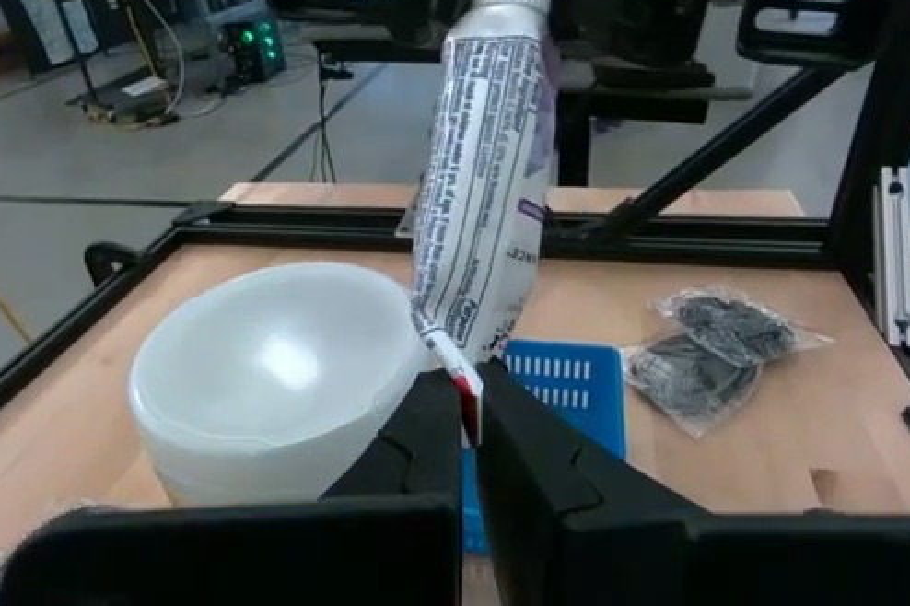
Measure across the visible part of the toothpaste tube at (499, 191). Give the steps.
Physical size ≈ 2.2 cm
Opposite edges: (425, 180), (543, 198)
Apparent size = √((543 - 425)² + (198 - 180)²) = 119 px
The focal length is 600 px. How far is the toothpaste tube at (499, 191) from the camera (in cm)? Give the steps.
Distance from the camera = focal length × physical size / apparent size = 600 × 2.2 / 119 = 11.1 cm
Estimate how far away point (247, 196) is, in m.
0.852
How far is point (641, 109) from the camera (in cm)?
89.1
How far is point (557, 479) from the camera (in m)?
0.065
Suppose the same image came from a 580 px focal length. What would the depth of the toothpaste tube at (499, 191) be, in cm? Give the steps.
Distance from the camera = focal length × physical size / apparent size = 580 × 2.2 / 119 = 10.7 cm
